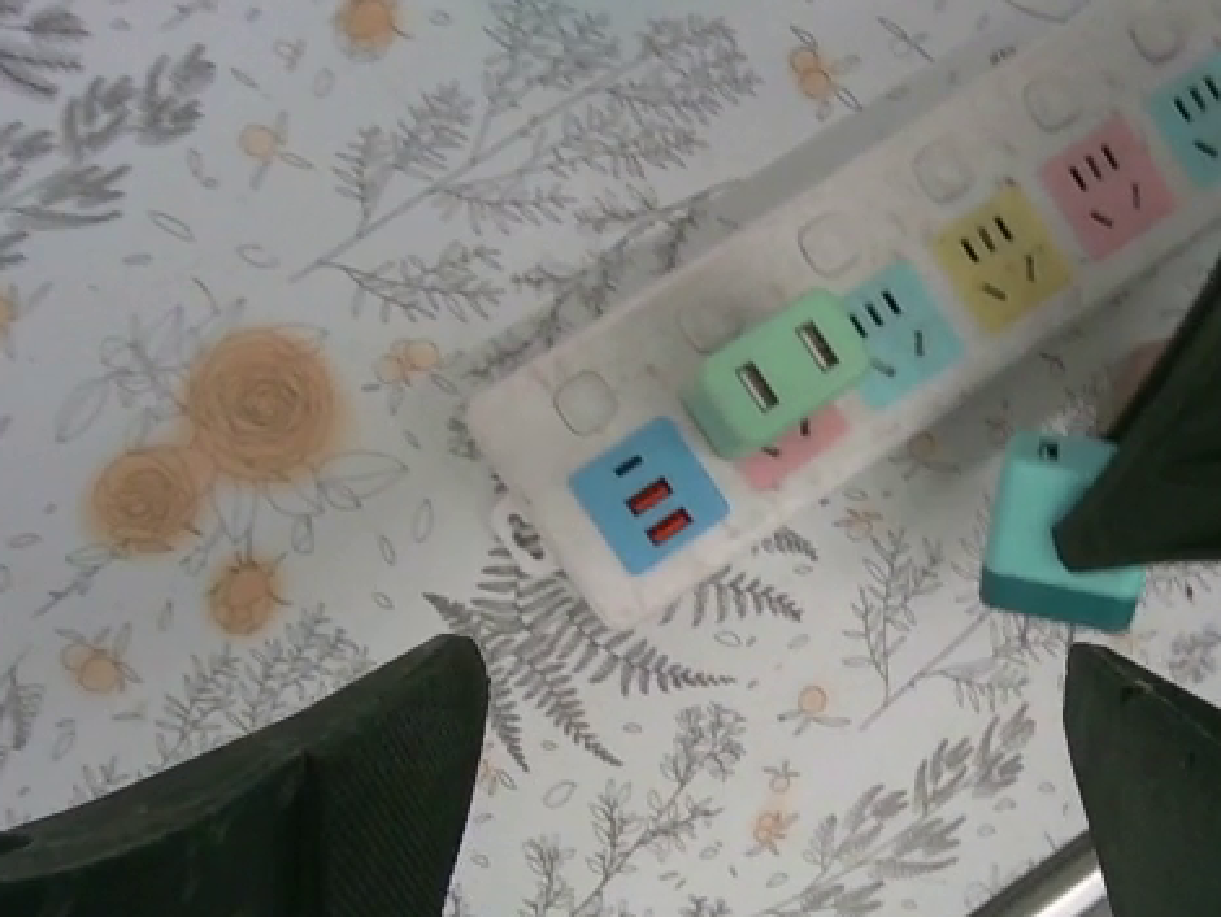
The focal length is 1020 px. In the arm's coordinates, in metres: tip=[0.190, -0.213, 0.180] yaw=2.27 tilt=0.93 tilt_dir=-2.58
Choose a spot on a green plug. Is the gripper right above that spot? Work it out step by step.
Green plug: at (798, 359)
Spot straight below the gripper: (680, 619)
Error right in the image ~ 0.023 m
Error up in the image ~ 0.066 m
Image right, in the arm's axes = (cos(yaw), sin(yaw)) = (cos(2.27), sin(2.27)) = (-0.644, 0.765)
Image up, in the arm's axes = (-sin(yaw), cos(yaw)) = (-0.765, -0.644)
Move = error right * image right + error up * image up = 0.023 * (-0.644, 0.765) + 0.066 * (-0.765, -0.644) = (-0.065, -0.025) m
Target = tip + move = (0.190, -0.213) + (-0.065, -0.025) = (0.125, -0.238) m
Length of the move = sqrt((-0.065)**2 + (-0.025)**2) = 0.070 m
Lined up (within 0.02 m)? 0.070 >= 0.02, so no
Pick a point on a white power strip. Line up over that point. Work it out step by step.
White power strip: at (1045, 185)
Spot straight below the gripper: (680, 619)
Error right in the image ~ 0.107 m
Error up in the image ~ 0.131 m
Image right, in the arm's axes = (cos(yaw), sin(yaw)) = (cos(2.27), sin(2.27)) = (-0.644, 0.765)
Image up, in the arm's axes = (-sin(yaw), cos(yaw)) = (-0.765, -0.644)
Move = error right * image right + error up * image up = 0.107 * (-0.644, 0.765) + 0.131 * (-0.765, -0.644) = (-0.169, -0.003) m
Target = tip + move = (0.190, -0.213) + (-0.169, -0.003) = (0.021, -0.216) m
Length of the move = sqrt((-0.169)**2 + (-0.003)**2) = 0.169 m
Lined up before the move (within 0.02 m)? 0.169 >= 0.02, so no
